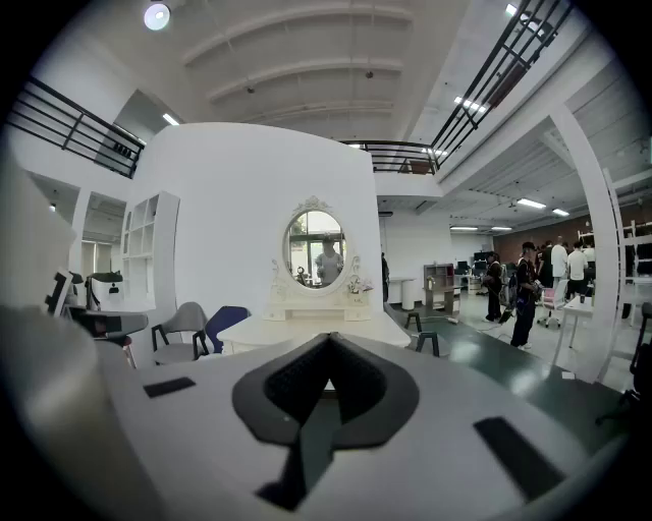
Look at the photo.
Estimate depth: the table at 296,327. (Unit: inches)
I'd estimate 33.6 inches.
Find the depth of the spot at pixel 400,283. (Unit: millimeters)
It's roughly 3653 millimeters from the lens.
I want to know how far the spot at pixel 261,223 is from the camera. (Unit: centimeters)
Close to 110.5 centimeters.
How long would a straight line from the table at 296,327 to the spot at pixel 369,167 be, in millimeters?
Looks like 1283 millimeters.
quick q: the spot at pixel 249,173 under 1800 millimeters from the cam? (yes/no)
Yes
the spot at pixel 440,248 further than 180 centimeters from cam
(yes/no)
Yes
